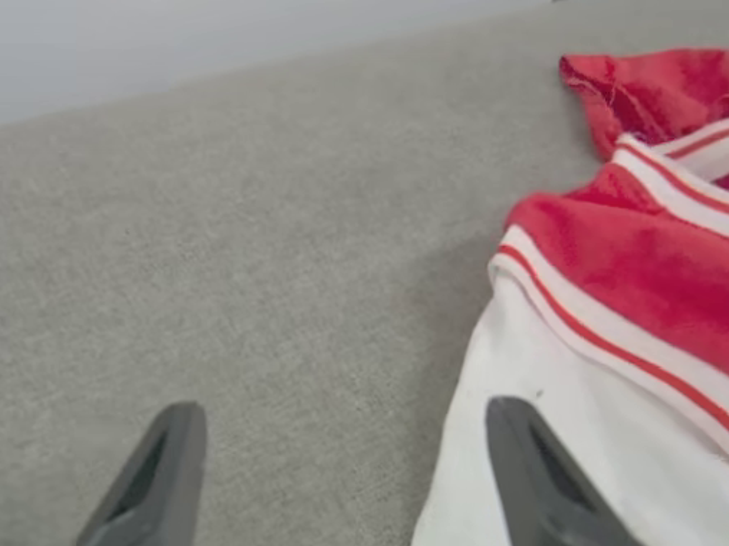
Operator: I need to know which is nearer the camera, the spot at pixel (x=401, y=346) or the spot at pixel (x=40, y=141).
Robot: the spot at pixel (x=401, y=346)
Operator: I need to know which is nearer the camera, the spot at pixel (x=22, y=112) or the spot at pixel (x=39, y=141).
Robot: the spot at pixel (x=39, y=141)
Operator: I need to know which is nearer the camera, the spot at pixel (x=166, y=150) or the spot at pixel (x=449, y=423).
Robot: the spot at pixel (x=449, y=423)
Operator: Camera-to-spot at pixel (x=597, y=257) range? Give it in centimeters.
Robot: around 23.9 cm
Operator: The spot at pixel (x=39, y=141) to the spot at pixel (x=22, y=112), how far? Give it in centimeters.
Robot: around 16.3 cm
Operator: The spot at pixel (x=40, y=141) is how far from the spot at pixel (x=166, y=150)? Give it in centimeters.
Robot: around 5.3 cm
